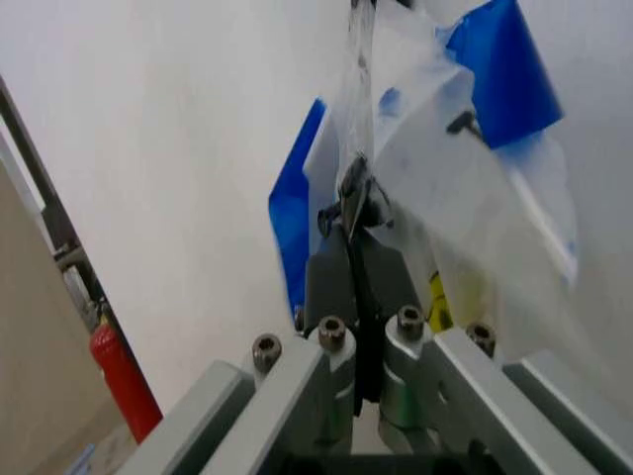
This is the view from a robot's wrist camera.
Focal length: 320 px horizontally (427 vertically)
Operator: Could you figure out which of the surface at <261, 130> and the surface at <82, 71> is farther away?
Robot: the surface at <82, 71>
Operator: Does the camera see the surface at <618, 190> at a greater distance than the surface at <135, 73>?
Robot: no
Operator: I'd like the distance from the camera to the surface at <552, 73>.
Robot: 25.7 centimetres
Operator: Where along the depth axis is the surface at <237, 343>, counting from the camera?
Robot: 56.7 centimetres
Operator: Report the depth value at the surface at <588, 59>.
Robot: 24.4 centimetres
